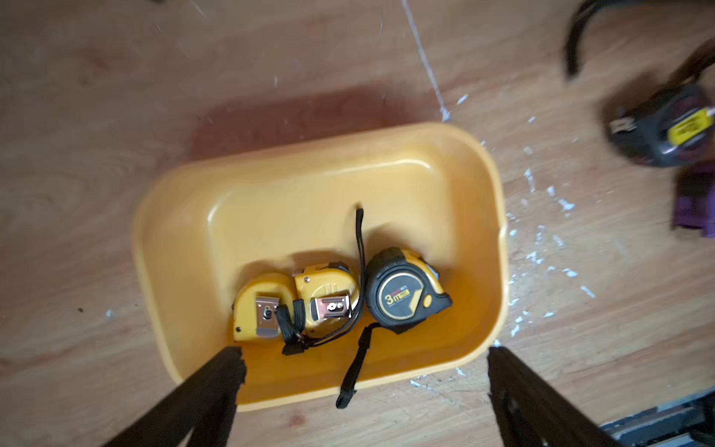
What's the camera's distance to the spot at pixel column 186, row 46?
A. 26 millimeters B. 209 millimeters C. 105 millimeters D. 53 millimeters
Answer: B.
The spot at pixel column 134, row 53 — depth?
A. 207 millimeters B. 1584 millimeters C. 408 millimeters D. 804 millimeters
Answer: A.
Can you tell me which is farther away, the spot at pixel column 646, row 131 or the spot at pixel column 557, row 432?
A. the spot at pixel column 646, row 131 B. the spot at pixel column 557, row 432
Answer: A.
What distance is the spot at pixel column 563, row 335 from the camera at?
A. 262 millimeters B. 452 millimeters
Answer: A.
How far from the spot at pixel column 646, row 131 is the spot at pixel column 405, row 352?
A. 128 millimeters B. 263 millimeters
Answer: B.
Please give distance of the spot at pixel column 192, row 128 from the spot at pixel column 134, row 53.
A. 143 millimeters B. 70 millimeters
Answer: B.
